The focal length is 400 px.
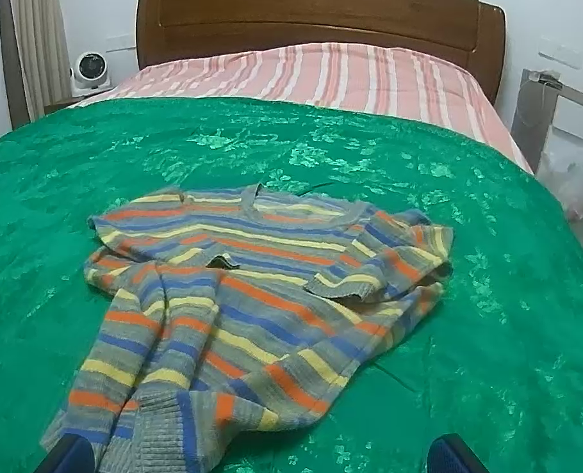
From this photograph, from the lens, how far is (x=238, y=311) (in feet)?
1.077

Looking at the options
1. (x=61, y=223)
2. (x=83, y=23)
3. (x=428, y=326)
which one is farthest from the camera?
(x=83, y=23)

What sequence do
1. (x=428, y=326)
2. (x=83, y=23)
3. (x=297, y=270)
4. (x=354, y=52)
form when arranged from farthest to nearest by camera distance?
(x=83, y=23) → (x=354, y=52) → (x=297, y=270) → (x=428, y=326)

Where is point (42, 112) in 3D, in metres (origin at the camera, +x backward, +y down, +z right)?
(-2.015, -0.855, -1.475)

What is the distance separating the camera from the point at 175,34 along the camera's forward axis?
6.018 feet

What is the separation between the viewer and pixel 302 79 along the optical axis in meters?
1.485

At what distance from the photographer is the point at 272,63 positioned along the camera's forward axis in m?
1.611

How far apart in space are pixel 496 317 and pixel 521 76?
185.7cm

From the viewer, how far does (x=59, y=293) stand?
0.355 metres

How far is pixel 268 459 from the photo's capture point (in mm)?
226

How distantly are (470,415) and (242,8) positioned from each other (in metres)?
1.984

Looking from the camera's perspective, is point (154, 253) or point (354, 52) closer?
point (154, 253)

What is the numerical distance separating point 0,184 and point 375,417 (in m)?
0.770

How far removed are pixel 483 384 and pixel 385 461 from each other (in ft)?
0.413

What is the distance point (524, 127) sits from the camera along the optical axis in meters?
1.619

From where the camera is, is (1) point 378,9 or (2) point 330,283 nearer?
(2) point 330,283

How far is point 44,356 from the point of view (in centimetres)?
28.1

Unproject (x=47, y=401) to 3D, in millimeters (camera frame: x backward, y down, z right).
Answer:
(-243, 119, -189)

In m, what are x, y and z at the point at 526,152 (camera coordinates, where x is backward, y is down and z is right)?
(-1.578, -0.442, 1.074)

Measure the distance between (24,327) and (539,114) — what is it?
190.4 centimetres

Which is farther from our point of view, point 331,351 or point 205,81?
point 205,81

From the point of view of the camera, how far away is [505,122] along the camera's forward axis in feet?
5.907

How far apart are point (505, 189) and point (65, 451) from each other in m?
0.828
